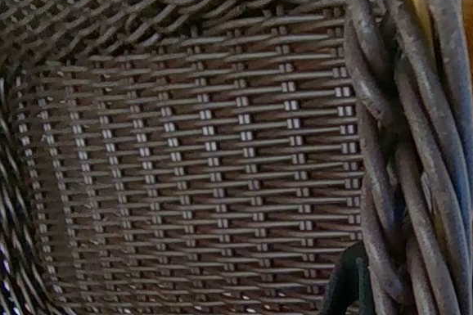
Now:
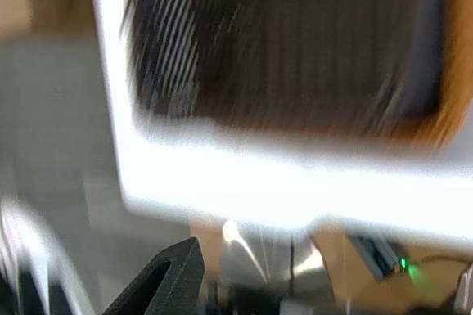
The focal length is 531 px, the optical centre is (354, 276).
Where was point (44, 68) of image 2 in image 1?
out of view
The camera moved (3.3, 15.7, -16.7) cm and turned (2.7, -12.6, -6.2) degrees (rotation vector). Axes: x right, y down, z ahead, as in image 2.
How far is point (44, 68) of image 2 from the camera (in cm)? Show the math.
Match in image 1: out of view, so can't triangulate
Estimated depth ≈ 256.1 cm
